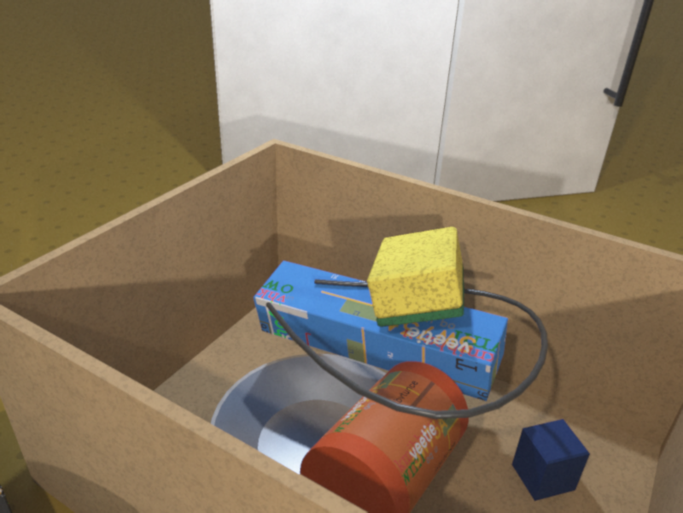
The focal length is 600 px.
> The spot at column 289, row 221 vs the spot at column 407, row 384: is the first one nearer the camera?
no
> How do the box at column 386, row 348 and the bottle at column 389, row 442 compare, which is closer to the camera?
the bottle
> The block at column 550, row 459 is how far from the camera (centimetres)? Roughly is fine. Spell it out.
forty-two centimetres
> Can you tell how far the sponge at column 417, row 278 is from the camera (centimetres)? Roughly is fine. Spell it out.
thirty-eight centimetres
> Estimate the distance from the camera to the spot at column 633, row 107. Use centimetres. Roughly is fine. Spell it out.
one hundred twenty-two centimetres
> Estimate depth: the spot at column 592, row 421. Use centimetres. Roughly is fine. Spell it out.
fifty centimetres
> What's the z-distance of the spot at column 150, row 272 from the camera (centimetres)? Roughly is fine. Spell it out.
forty-seven centimetres
